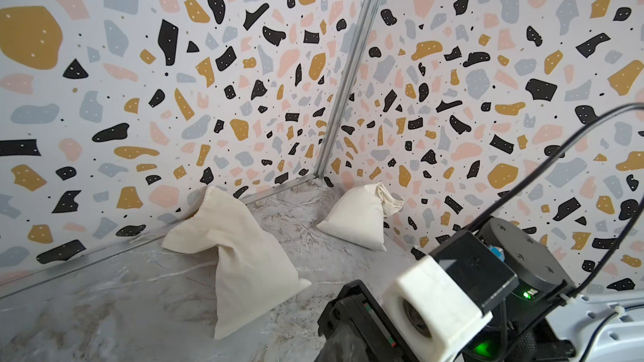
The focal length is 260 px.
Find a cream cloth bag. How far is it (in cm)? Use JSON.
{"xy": [257, 280], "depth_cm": 45.2}
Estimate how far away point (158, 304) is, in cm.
44.1
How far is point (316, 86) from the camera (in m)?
0.701
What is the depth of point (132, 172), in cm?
45.9
